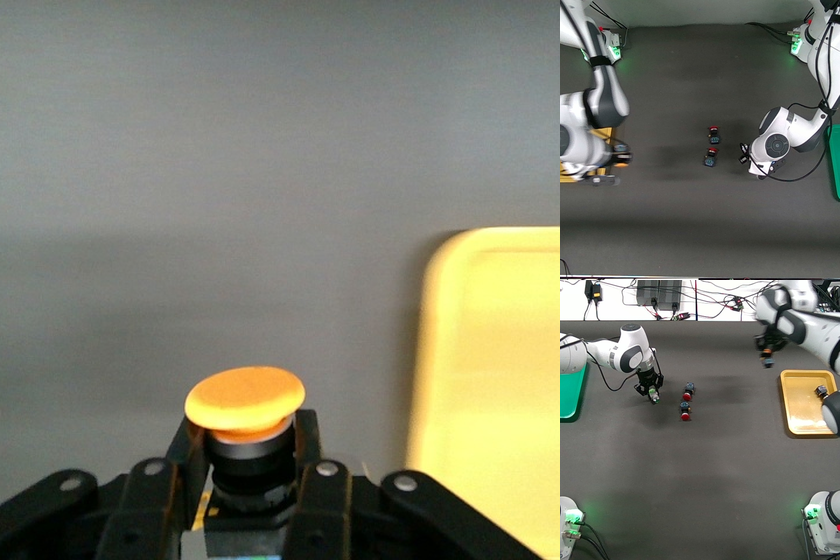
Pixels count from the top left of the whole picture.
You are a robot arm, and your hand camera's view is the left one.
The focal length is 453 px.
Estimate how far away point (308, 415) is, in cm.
15.4
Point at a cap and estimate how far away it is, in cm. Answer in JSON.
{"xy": [246, 400], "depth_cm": 14.4}
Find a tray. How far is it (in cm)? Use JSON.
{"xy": [525, 385], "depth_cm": 35.6}
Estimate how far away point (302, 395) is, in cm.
15.0
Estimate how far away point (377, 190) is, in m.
0.32
